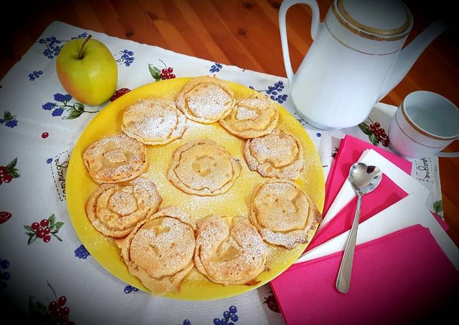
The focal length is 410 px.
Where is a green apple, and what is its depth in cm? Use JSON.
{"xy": [87, 71], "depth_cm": 48.7}
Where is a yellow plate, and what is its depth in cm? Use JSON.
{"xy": [181, 198], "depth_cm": 45.8}
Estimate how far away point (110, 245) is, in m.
0.414
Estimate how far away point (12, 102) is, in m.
0.527
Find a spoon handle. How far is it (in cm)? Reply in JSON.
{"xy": [348, 252], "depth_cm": 41.5}
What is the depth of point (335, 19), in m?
0.418
